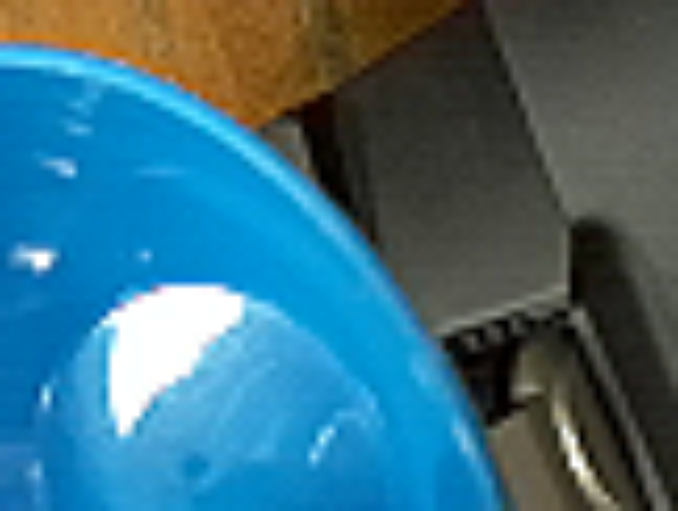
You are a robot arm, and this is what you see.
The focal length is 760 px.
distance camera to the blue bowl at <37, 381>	191 millimetres
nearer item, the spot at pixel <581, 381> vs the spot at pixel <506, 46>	the spot at pixel <581, 381>
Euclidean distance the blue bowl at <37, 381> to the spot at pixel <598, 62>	394 millimetres
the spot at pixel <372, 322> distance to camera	135 millimetres
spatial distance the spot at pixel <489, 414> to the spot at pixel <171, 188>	314 millimetres
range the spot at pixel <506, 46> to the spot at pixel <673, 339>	217 millimetres
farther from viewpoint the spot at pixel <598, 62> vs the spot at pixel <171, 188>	the spot at pixel <598, 62>
